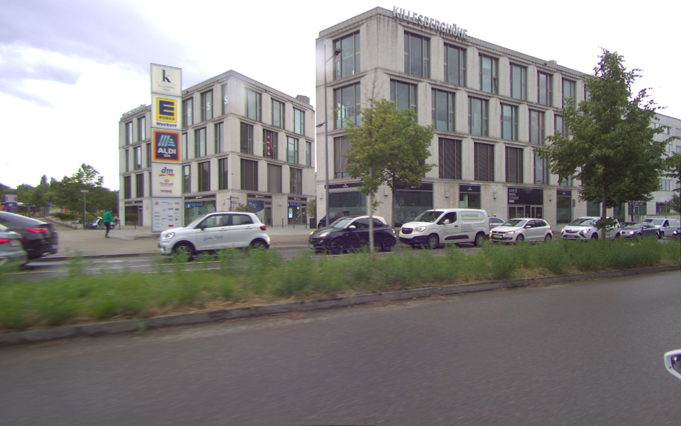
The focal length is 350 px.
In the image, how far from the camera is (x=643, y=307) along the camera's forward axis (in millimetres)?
6082

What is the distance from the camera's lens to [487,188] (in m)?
32.2

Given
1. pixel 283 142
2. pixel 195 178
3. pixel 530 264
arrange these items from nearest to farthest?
pixel 530 264
pixel 195 178
pixel 283 142

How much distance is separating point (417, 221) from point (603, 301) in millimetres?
9627

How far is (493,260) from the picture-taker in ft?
26.1

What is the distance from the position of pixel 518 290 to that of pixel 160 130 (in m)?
20.4

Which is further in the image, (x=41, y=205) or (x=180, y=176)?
(x=41, y=205)

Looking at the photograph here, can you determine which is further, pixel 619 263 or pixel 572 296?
pixel 619 263

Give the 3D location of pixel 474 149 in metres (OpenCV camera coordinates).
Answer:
(11.93, -5.79, 31.83)

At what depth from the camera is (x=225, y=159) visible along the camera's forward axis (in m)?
38.7

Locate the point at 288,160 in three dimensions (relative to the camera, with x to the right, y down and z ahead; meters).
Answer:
(-7.21, -6.91, 45.77)

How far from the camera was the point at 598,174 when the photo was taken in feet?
40.2

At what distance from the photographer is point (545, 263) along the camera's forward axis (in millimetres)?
9133

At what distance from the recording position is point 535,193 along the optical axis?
35461 millimetres

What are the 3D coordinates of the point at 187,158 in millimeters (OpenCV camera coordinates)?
(-19002, -6641, 42717)

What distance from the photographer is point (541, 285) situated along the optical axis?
781 cm

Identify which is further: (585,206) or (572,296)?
(585,206)

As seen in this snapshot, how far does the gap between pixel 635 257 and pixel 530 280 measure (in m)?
5.45

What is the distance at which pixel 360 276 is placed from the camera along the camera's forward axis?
6685 mm

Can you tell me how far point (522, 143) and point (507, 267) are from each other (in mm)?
31304

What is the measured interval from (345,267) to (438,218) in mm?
9872

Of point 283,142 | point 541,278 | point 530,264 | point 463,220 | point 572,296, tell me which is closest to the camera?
point 572,296

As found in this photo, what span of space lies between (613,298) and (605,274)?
350 centimetres
